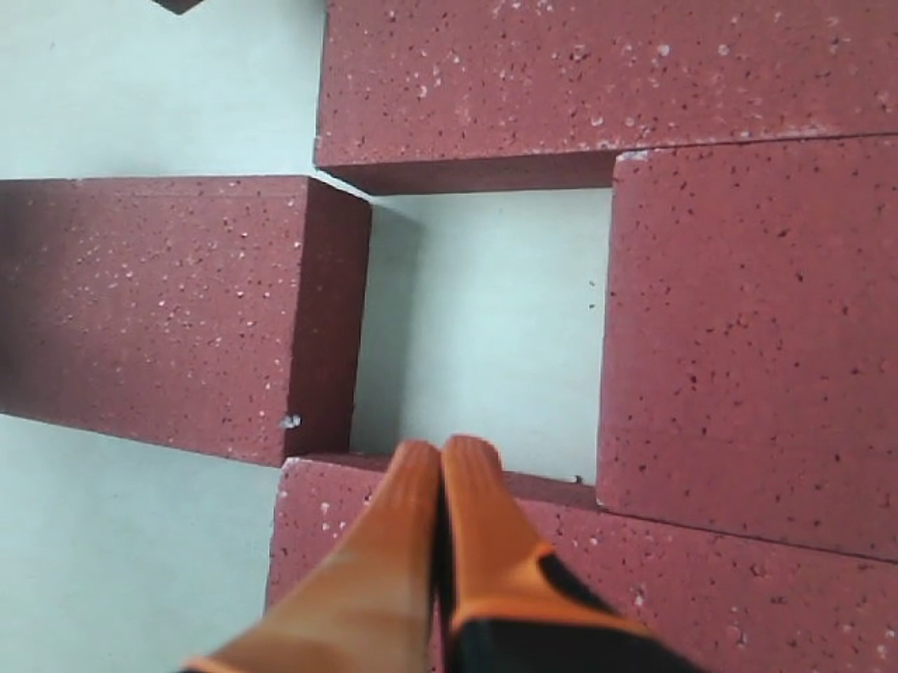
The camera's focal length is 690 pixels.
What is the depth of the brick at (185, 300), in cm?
30.8
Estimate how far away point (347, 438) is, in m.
0.31
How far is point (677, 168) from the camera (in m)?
0.22
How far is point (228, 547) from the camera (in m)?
0.34
